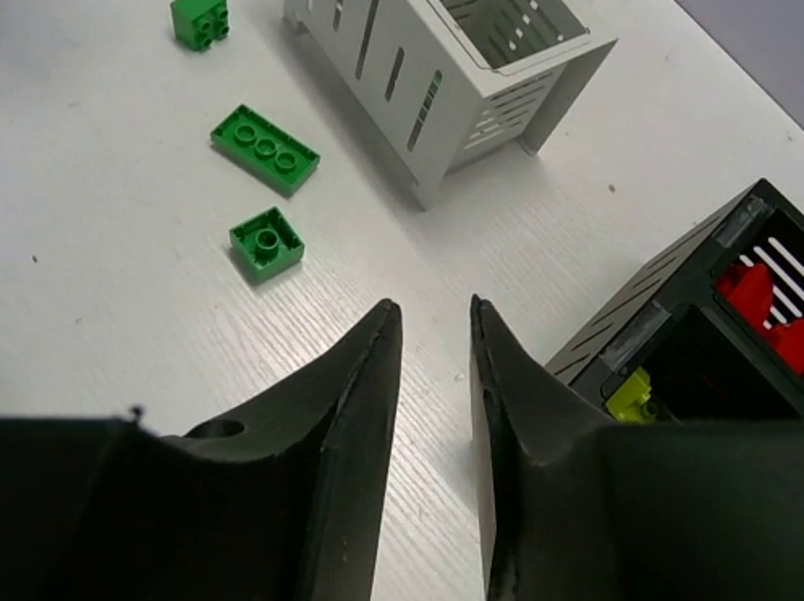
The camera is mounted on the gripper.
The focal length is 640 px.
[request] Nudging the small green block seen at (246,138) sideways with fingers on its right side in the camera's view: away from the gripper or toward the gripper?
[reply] away from the gripper
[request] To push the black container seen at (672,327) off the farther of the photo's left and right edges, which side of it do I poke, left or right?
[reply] right
